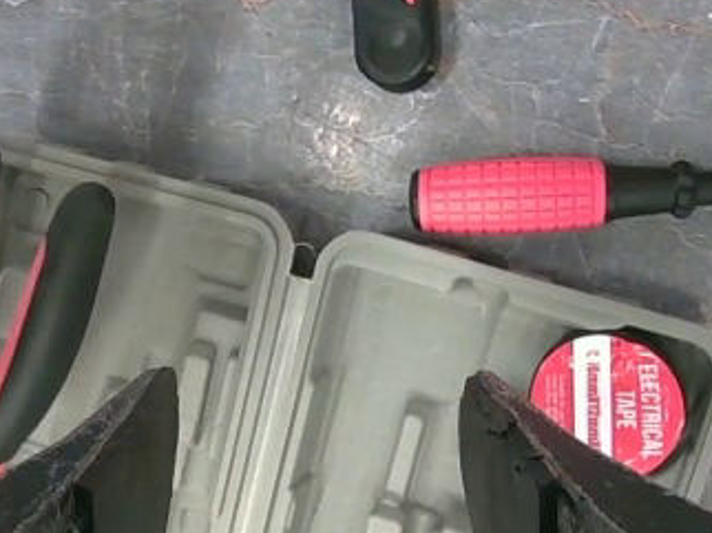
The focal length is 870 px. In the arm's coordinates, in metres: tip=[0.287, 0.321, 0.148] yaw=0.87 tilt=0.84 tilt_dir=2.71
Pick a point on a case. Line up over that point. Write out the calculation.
Case: pixel (374, 527)
Spot straight below the gripper: (435, 309)
Gap right in the image ≈ -0.020 m
Gap up in the image ≈ -0.072 m
Image right, in the arm's axes = (cos(yaw), sin(yaw)) = (cos(0.87), sin(0.87)) = (0.645, 0.764)
Image up, in the arm's axes = (-sin(yaw), cos(yaw)) = (-0.764, 0.645)
Move = gap right * image right + gap up * image up = -0.020 * (0.645, 0.764) + (-0.072) * (-0.764, 0.645) = (0.042, -0.062) m
Goal = tip + move = (0.287, 0.321) + (0.042, -0.062) = (0.329, 0.259) m
Distance to move = sqrt(0.042^2 + (-0.062)^2) = 0.075 m
Lined up before moving (within 0.02 m)? 0.075 >= 0.02, so no
